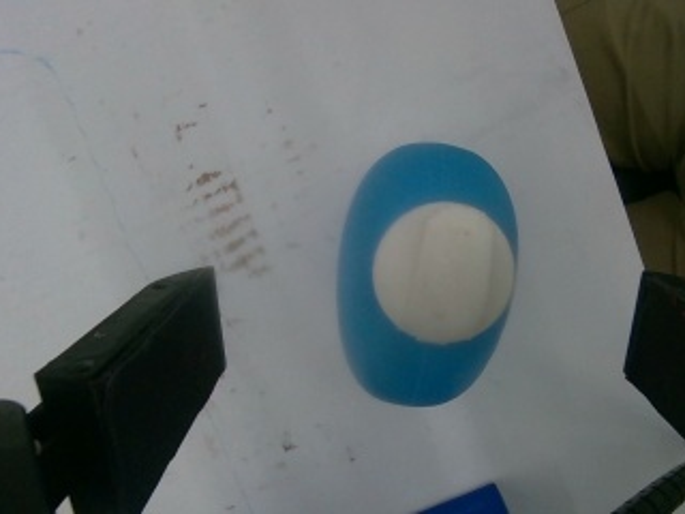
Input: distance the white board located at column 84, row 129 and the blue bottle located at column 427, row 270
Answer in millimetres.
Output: 287 millimetres
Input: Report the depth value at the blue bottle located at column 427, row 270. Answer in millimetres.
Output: 105 millimetres
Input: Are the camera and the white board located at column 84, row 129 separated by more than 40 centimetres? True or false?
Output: false
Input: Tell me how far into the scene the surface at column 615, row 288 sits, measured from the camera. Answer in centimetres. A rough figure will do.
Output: 31 centimetres
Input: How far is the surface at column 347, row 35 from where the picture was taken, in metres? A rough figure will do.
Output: 0.31 metres
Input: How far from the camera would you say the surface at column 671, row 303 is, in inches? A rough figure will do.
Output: 3 inches
